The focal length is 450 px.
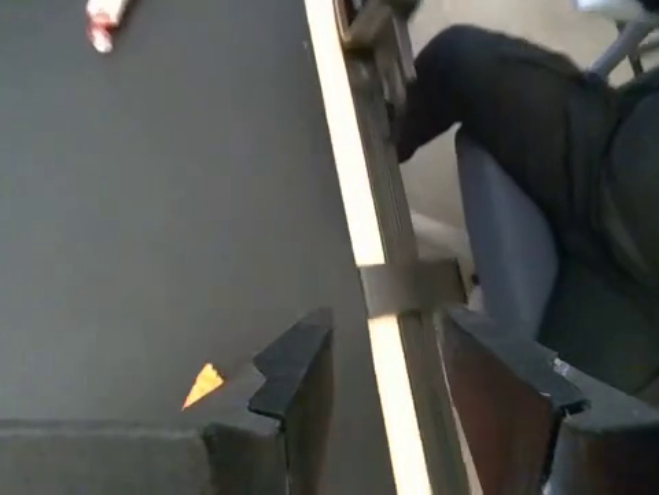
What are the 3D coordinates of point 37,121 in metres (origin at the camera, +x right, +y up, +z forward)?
(-0.127, 0.055, 0.198)

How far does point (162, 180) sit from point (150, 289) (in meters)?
0.051

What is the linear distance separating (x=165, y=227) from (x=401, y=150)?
0.469ft

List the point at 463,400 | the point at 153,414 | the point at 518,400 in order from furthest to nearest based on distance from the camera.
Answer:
the point at 153,414, the point at 463,400, the point at 518,400

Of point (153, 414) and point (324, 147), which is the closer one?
point (153, 414)

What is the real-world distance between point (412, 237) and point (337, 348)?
0.075m

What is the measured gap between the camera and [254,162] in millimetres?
224

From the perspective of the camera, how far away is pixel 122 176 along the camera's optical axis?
0.202 meters

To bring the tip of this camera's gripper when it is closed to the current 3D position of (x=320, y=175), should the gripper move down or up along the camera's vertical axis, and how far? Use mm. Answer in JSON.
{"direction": "up", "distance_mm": 58}

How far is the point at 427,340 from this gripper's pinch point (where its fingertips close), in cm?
12.1

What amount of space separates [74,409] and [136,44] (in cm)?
17.1

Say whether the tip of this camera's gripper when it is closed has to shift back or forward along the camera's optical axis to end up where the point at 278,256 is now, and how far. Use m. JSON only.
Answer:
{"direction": "forward", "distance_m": 0.104}

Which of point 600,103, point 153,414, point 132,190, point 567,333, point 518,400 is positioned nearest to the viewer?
point 518,400

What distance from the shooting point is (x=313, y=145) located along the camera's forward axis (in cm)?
23.9

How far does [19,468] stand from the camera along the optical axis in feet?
0.117

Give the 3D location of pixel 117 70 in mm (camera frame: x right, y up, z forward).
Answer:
(-102, 85, 217)

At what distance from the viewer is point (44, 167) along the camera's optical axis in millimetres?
192

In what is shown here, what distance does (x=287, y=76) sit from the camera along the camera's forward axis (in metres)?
0.247

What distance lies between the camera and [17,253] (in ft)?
0.588

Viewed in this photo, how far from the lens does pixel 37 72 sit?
0.204 meters

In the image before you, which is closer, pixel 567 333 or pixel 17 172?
pixel 17 172

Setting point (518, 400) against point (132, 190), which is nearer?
point (518, 400)

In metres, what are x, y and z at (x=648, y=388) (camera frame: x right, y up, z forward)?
(0.427, -0.188, 0.573)

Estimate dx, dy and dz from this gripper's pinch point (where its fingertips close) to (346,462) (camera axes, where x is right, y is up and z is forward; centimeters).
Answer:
(-0.6, -7.4, 8.3)

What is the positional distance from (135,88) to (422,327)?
0.597 ft

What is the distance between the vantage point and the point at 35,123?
197 mm

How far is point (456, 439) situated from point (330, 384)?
0.145m
